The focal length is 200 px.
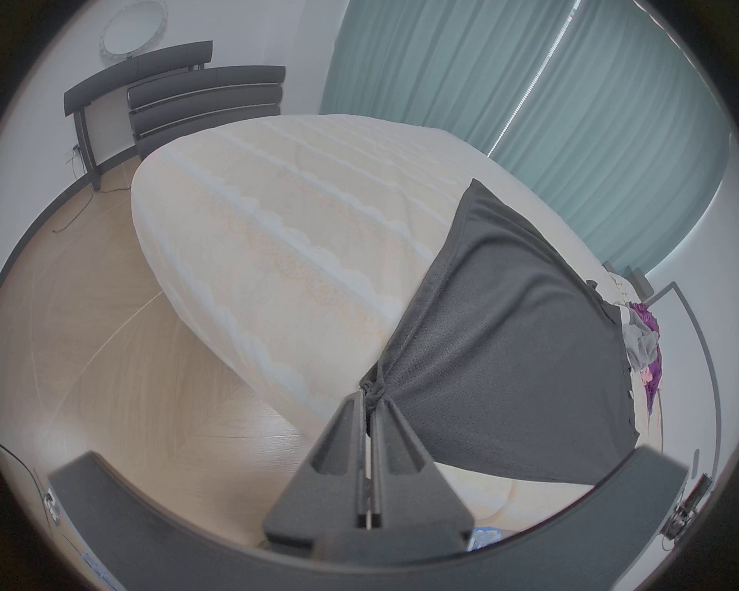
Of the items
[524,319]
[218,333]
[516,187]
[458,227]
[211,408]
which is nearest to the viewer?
[218,333]

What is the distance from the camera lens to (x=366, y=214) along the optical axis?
18.1 cm

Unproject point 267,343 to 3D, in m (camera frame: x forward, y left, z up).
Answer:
(0.111, 0.061, -0.029)

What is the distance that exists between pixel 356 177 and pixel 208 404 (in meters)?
0.565

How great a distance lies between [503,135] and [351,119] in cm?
131.1

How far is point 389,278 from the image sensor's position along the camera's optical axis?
0.148 meters

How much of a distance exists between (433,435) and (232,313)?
0.471 feet

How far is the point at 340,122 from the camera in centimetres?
36.3

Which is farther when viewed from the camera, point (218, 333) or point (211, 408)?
point (211, 408)

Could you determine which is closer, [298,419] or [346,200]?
[298,419]

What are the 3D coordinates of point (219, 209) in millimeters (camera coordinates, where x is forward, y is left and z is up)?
(136, 127, 73)

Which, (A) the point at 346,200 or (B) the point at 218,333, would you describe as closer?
(B) the point at 218,333

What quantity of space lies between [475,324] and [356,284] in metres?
0.094

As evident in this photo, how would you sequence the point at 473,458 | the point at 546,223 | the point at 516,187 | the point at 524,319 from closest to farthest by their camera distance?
the point at 473,458 → the point at 524,319 → the point at 546,223 → the point at 516,187

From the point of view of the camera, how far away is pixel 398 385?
0.105 meters

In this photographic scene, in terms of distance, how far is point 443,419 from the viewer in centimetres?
10.1

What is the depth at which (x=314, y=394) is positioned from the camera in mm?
105

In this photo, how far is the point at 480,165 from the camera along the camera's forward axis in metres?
0.593

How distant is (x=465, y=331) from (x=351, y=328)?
0.081 m

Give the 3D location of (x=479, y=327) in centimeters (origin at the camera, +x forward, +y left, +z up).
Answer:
(13.8, -8.3, -2.4)

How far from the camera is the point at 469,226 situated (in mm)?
214

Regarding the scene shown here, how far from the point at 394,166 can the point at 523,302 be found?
0.268 metres

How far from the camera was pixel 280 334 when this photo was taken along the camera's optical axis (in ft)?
0.368
